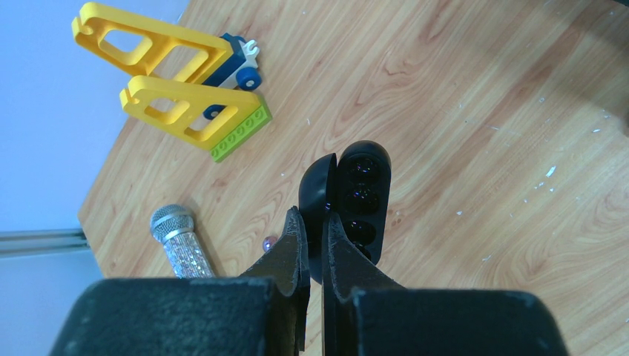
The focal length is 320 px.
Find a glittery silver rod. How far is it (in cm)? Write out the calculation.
Location: (184, 252)
Opposite edges: (173, 266), (203, 252)
Size in pixels = sqrt((203 - 173)**2 + (266 - 252)**2) = 33 px
Real size ~ 3.7 cm
Distance = focal length * real size / size in pixels = 320 * 3.7 / 33 = 35.9 cm
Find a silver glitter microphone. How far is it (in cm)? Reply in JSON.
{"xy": [171, 219], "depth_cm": 38.3}
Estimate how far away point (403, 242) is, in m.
0.282
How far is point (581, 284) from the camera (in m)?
0.218
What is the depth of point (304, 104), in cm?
34.7
